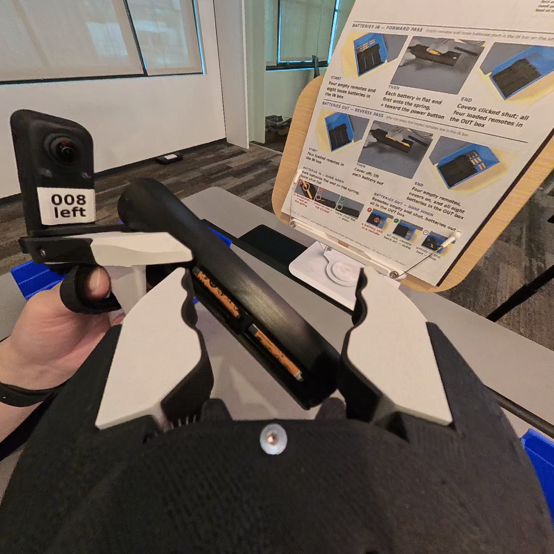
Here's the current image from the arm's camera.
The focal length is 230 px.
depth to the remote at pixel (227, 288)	135 millimetres
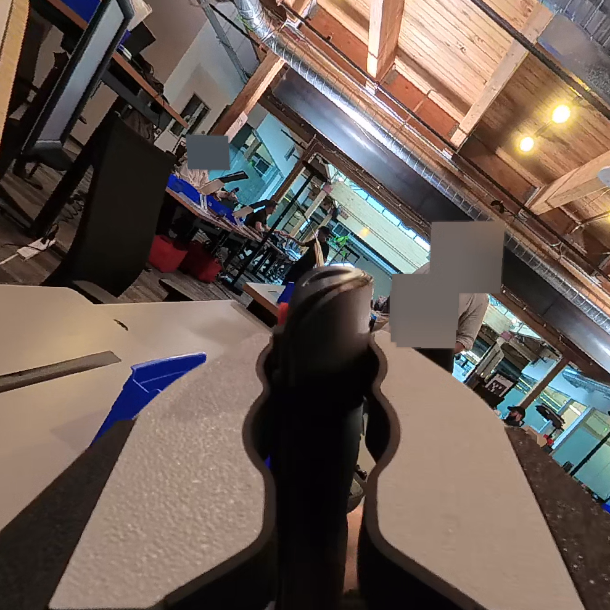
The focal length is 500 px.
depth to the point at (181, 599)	60 millimetres
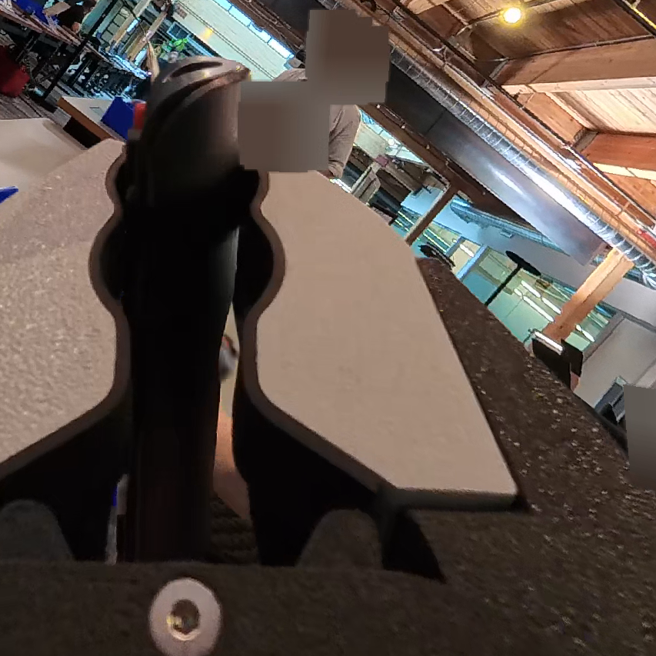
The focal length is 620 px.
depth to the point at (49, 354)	74 millimetres
